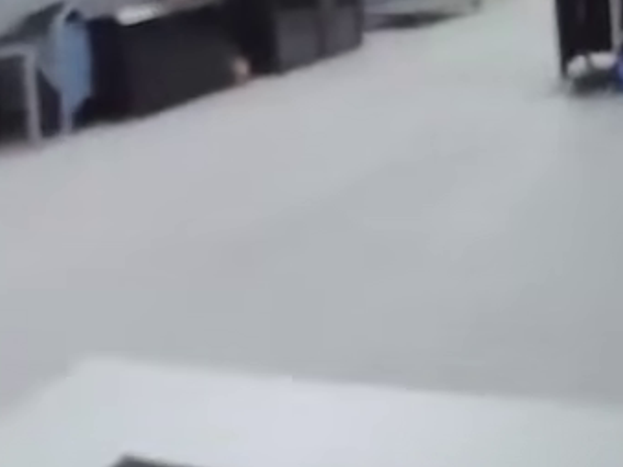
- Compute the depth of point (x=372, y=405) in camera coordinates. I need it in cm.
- It's roughly 119.0 centimetres from the lens.
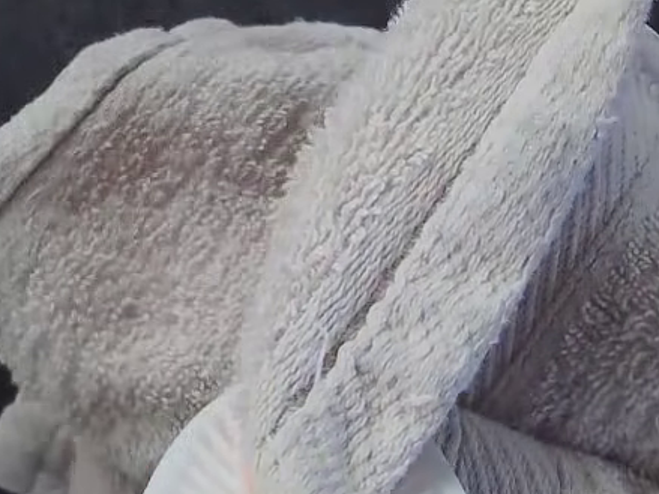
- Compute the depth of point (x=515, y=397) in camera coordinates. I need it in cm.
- It's roughly 16.6 centimetres from the lens.
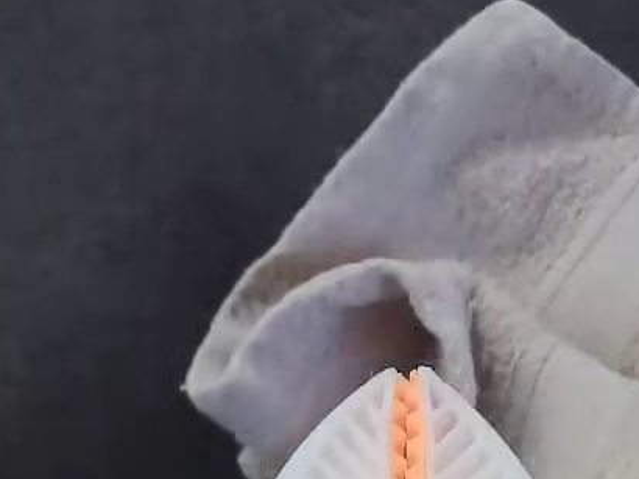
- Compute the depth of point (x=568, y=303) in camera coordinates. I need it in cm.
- It's roughly 20.8 centimetres from the lens.
